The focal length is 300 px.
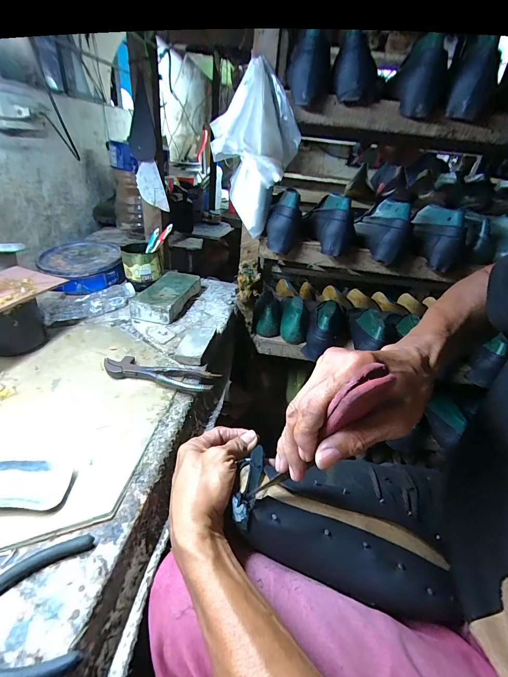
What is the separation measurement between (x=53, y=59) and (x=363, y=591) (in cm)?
161.0

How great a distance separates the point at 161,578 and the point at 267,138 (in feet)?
2.078

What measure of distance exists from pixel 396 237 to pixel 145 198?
0.593 meters

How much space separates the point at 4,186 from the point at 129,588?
0.969 metres

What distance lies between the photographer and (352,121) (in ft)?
1.762

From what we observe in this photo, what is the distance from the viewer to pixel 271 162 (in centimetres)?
54.1

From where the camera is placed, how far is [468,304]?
358mm

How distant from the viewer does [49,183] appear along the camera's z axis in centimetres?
92.4

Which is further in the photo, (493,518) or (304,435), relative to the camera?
(493,518)

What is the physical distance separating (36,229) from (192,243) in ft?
1.465

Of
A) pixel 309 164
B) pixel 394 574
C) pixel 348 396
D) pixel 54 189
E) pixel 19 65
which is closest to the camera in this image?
pixel 348 396

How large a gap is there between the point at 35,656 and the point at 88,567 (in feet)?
0.193

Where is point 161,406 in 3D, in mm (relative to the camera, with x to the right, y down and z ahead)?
(-134, 98, 437)

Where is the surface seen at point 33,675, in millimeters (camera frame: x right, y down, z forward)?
(-152, 233, 209)

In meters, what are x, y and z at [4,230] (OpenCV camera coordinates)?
(-0.660, -0.286, 0.802)

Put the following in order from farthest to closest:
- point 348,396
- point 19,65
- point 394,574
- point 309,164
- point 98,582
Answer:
point 309,164 > point 19,65 > point 394,574 > point 98,582 > point 348,396

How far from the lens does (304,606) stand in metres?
0.265

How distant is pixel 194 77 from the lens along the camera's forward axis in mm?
1427

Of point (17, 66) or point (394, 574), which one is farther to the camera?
point (17, 66)

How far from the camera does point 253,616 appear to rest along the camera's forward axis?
211 millimetres

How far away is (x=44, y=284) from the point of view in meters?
0.525

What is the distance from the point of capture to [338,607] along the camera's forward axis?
272 millimetres

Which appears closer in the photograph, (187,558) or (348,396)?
(348,396)
